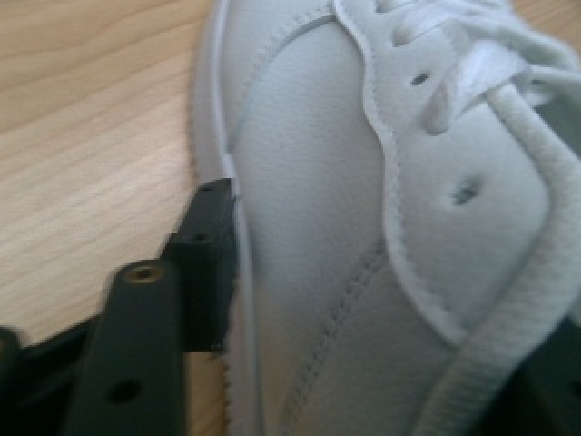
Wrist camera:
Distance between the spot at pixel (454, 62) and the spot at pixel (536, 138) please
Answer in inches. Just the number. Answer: 1.0
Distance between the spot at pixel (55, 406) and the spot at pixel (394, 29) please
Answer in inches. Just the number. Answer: 4.1
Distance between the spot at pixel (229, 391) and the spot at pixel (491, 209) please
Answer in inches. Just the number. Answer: 3.2
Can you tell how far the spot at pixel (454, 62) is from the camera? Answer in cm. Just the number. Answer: 8.3
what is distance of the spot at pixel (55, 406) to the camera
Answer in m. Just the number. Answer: 0.059
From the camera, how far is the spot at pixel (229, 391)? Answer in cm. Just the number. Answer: 10.8
